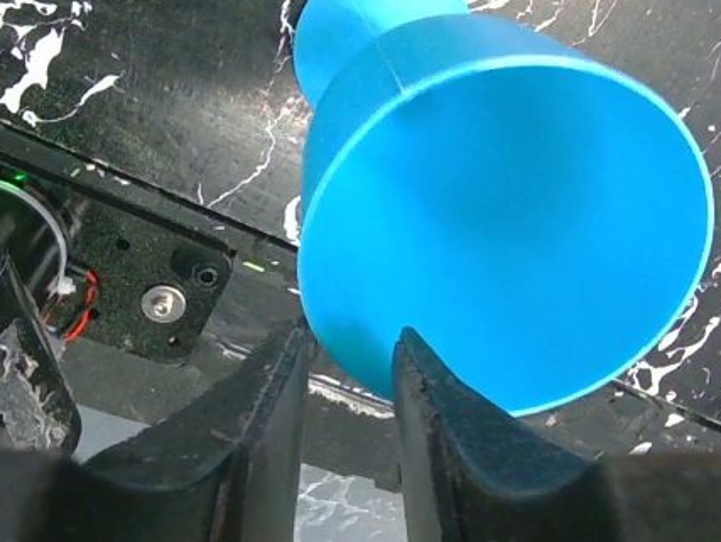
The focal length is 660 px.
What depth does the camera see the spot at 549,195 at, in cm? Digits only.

17

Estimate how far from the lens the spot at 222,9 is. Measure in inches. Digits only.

10

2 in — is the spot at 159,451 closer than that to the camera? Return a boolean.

False

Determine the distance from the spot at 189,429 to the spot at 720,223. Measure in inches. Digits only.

13

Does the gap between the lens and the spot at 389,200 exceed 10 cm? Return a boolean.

True

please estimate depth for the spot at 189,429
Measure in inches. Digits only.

3

